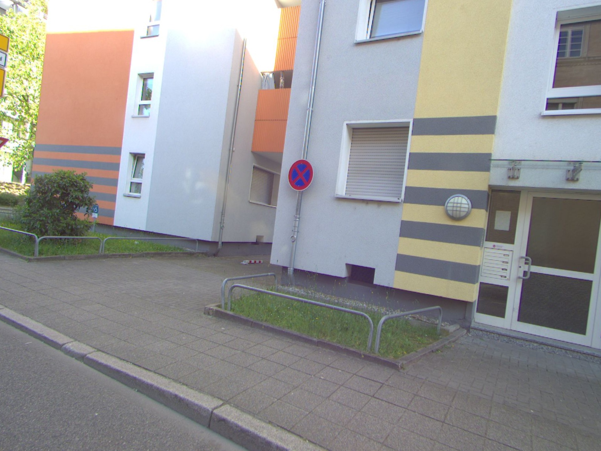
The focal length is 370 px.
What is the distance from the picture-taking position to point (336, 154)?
6.98 meters

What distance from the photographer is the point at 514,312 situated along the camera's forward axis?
576cm

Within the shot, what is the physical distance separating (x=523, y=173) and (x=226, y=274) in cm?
653

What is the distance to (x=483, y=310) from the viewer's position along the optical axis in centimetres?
599

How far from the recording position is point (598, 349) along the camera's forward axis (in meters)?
5.20

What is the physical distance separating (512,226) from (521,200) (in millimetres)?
406

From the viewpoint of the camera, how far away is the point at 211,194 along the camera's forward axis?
39.2 feet

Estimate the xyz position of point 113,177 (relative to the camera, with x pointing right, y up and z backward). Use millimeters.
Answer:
(-6974, 1718, -13940)

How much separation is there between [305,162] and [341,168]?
699mm

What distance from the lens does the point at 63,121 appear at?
15382 mm

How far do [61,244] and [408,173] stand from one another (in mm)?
8273

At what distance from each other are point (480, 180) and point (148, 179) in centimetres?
1109

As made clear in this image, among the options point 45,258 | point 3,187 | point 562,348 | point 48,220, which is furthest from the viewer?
point 3,187

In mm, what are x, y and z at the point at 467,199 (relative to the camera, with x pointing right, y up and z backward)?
(2578, 392, -5711)

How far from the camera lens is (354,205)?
22.1 feet

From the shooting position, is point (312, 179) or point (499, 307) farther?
point (312, 179)

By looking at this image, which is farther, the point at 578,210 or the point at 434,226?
the point at 578,210

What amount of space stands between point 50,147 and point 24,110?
22.1 meters

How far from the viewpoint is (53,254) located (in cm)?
846

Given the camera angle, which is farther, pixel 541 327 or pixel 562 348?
pixel 541 327

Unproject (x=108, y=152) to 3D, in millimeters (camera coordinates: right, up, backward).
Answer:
(-7239, 2632, -14091)

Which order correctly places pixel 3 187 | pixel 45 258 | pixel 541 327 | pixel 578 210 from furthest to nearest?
pixel 3 187 > pixel 45 258 > pixel 578 210 > pixel 541 327

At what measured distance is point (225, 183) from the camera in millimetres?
12156
